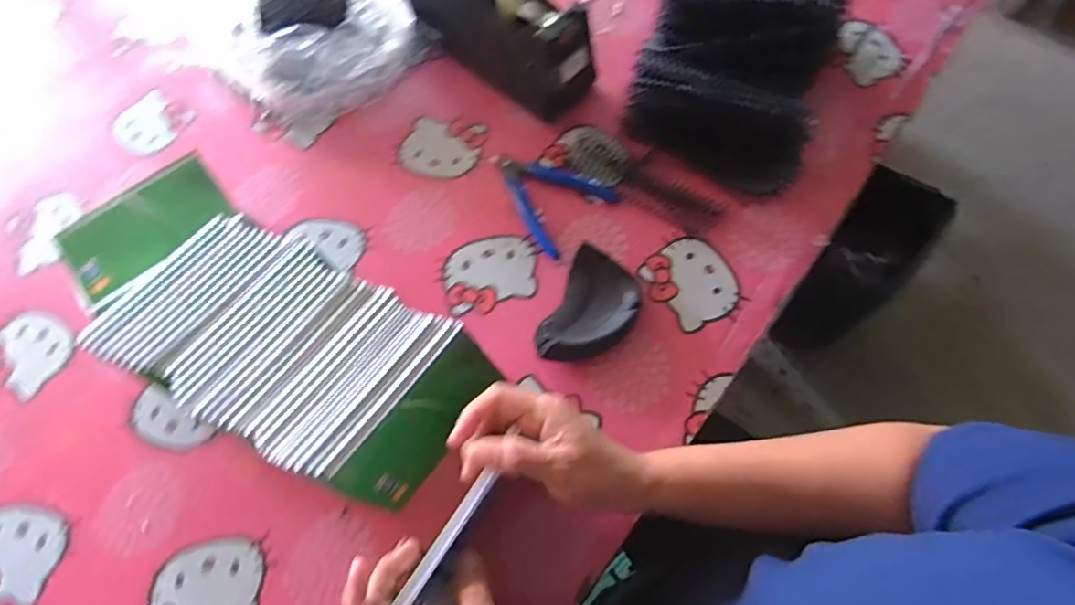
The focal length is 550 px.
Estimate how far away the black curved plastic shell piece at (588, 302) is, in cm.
45.1
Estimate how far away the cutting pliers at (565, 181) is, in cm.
50.5
